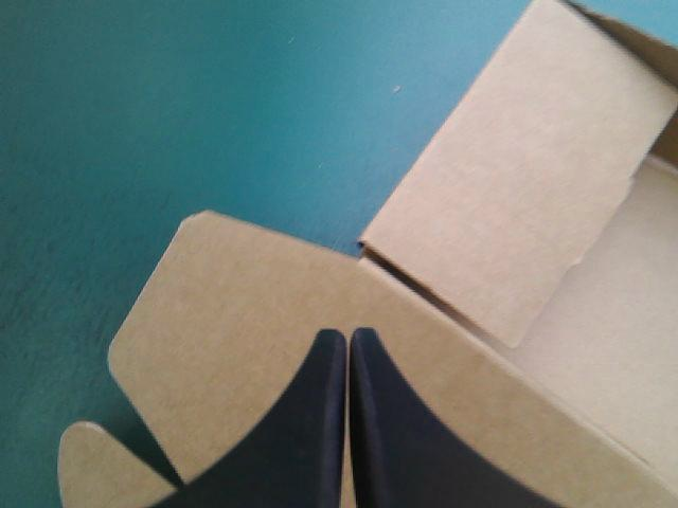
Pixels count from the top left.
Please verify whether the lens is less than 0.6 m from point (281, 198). Yes
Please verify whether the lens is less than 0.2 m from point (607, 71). No
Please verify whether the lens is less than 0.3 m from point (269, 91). No
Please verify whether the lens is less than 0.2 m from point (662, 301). No
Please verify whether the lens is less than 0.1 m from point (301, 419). Yes
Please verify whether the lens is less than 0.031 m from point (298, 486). No
